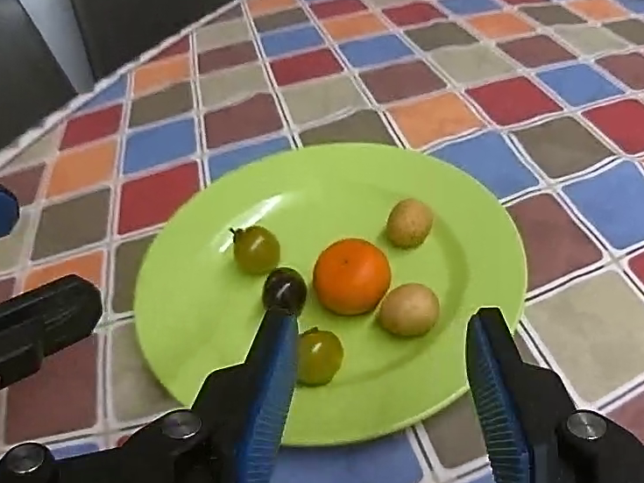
1. Give me the width of the smaller orange at (352, 275), please. [cm] Reply in plain English.
It measures about 3.9 centimeters.
2. Does the lime-green round plate or the smaller orange at (352, 275) sit farther from the camera? Reply in plain English.
It would be the lime-green round plate.
3. Distance of the tan round fruit at (410, 307) relative to the lime-green round plate at (318, 195), in cm? Reply in plain English.
I get 12.5 centimeters.
